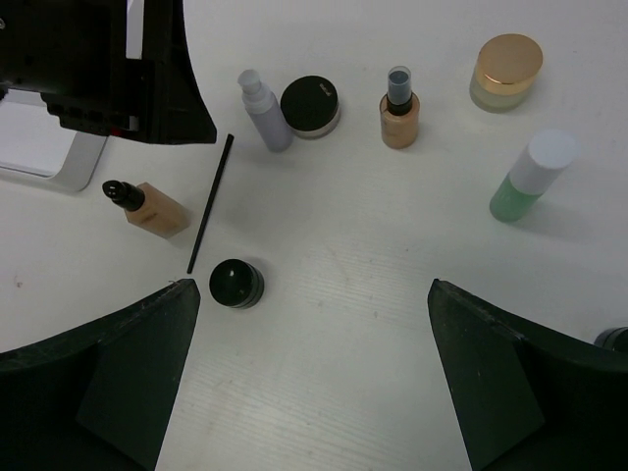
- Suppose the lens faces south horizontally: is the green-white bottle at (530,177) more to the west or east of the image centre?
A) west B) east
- A)
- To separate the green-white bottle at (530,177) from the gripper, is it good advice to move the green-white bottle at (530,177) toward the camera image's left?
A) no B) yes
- A)
